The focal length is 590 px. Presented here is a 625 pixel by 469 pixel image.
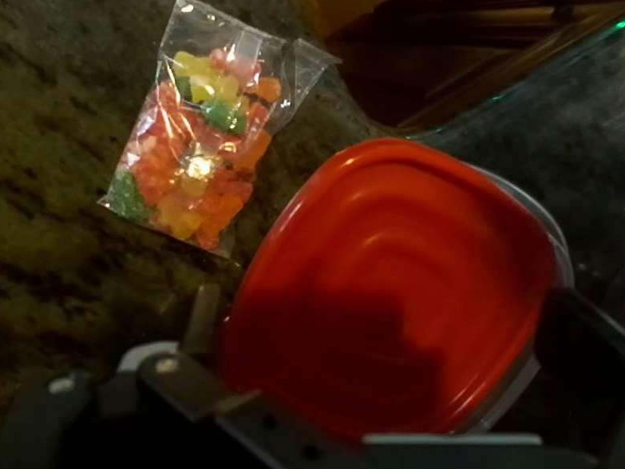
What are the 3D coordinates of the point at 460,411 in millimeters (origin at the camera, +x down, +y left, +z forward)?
(98, -81, 329)

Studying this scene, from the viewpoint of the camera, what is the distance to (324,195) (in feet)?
0.886

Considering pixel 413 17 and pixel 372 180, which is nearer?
pixel 372 180

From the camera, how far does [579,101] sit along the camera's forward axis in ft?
1.290

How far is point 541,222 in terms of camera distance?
309 mm

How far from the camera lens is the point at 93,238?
0.351 meters

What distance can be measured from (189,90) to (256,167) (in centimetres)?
6.3

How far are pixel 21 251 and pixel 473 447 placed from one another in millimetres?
321

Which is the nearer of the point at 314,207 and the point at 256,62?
the point at 314,207

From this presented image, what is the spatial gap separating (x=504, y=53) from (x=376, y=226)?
0.315 m

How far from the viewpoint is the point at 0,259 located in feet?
1.122

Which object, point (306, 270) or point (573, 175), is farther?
point (573, 175)

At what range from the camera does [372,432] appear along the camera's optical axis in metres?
0.320

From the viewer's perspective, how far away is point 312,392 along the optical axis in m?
0.305

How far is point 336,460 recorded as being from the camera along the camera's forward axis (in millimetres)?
82

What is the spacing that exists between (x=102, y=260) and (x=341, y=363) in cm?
16.3

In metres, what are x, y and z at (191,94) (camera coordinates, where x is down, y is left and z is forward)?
(-0.076, 0.066, 0.317)

